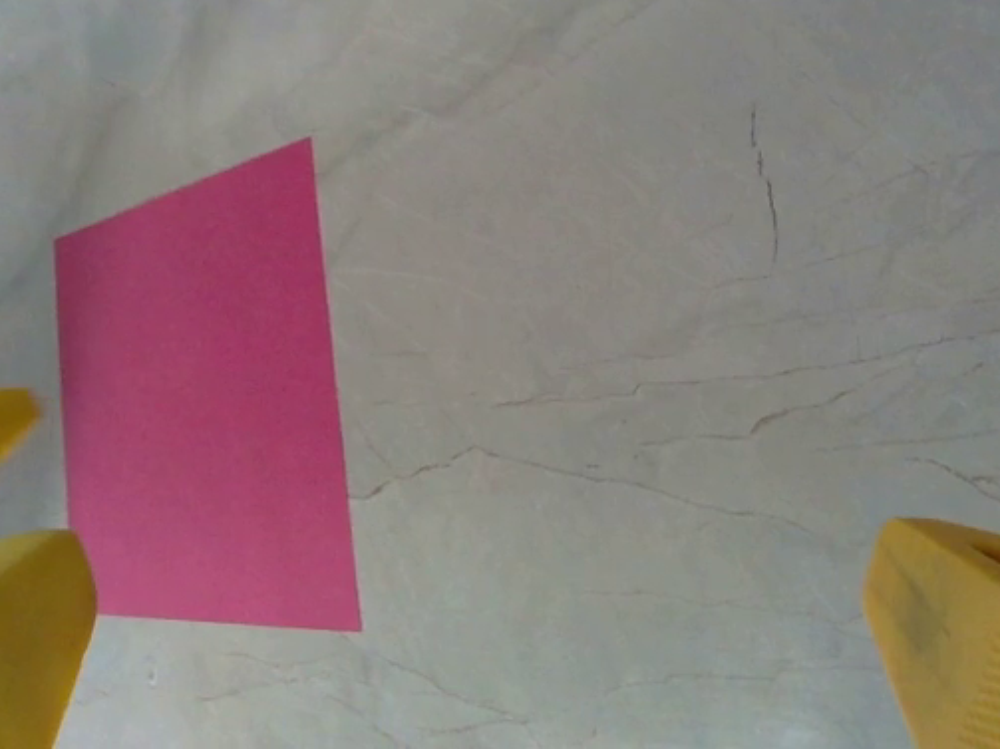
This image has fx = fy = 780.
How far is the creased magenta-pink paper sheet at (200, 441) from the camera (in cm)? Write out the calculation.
Actual size ≈ 18.7 cm
Endpoints: (176, 192), (219, 621)
Apparent size = √((219 - 176)² + (621 - 192)²) = 431 px
Distance = focal length · actual size / apparent size = 780 · 18.7 / 431 = 33.8 cm
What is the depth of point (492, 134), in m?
0.27
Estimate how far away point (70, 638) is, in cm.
9.1
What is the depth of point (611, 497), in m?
0.23
